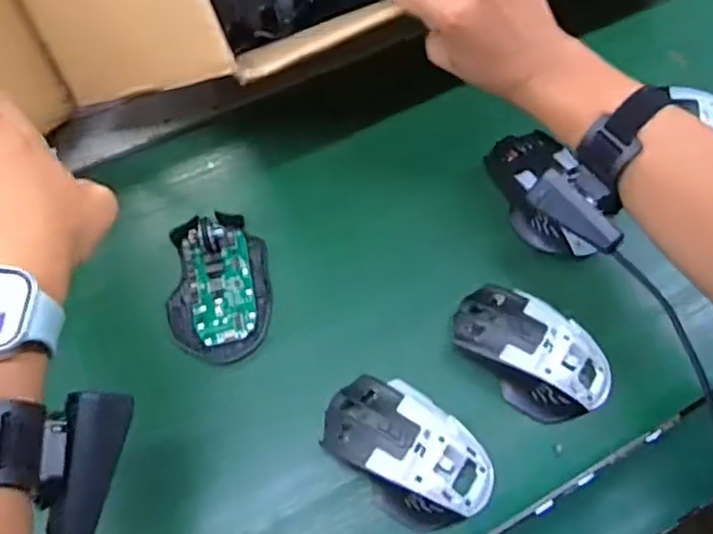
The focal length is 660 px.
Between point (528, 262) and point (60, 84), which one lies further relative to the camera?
point (528, 262)

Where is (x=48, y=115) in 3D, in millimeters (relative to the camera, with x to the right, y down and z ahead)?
(-233, -116, 510)

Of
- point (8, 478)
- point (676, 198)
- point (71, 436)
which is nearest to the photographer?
point (8, 478)

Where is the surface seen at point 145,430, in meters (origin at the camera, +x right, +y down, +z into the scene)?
(-0.172, 0.133, 0.563)

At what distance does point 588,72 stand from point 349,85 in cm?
22.7

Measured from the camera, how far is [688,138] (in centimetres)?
38.0

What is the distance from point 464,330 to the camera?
0.474m

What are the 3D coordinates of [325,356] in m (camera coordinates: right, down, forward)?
(-0.027, 0.080, 0.609)

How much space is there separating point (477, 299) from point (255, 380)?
0.220m

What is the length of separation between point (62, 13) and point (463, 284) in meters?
0.394

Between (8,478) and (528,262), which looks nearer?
(8,478)

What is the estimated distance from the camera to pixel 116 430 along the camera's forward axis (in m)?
0.348

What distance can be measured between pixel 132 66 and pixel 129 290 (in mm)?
188

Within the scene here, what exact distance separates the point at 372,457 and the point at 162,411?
0.740ft

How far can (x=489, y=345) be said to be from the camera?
0.458 m

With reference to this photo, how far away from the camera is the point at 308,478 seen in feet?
1.936

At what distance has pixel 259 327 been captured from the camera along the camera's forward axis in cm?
49.2

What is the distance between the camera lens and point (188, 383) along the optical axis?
58.1 centimetres

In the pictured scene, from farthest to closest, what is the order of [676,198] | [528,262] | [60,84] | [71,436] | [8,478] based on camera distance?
[528,262] > [60,84] > [676,198] > [71,436] > [8,478]

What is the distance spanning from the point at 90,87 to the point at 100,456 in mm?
294

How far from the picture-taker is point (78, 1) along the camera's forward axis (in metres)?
0.466

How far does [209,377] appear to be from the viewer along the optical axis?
0.587 metres

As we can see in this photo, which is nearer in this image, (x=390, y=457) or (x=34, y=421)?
(x=34, y=421)
